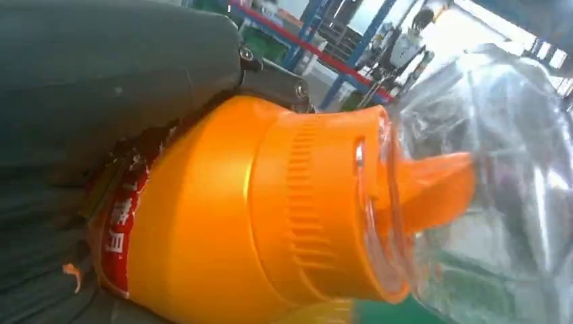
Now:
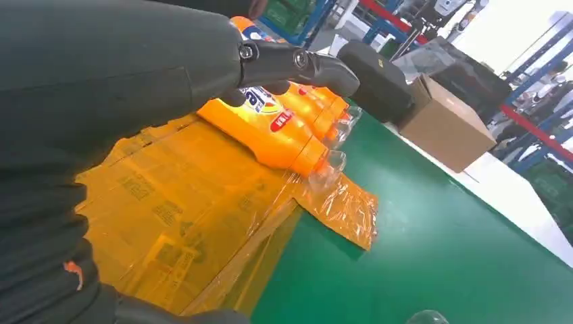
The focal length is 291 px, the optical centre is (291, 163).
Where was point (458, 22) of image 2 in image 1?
[411, 72]
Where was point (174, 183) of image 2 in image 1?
out of view
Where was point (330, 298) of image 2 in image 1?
out of view
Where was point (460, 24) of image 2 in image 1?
[413, 74]
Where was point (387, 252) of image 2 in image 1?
out of view
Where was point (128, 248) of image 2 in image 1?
out of view
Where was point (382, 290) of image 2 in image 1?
out of view
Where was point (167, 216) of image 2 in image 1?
out of view
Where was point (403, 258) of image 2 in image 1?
out of view
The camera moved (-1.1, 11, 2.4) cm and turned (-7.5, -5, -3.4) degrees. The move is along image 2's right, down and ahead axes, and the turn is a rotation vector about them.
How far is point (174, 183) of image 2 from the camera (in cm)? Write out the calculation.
Match in image 1: out of view, so can't triangulate
Depth by eye ≈ 30.0 cm
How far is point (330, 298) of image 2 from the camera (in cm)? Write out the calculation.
Match in image 1: out of view, so can't triangulate
Depth by eye ≈ 30.8 cm
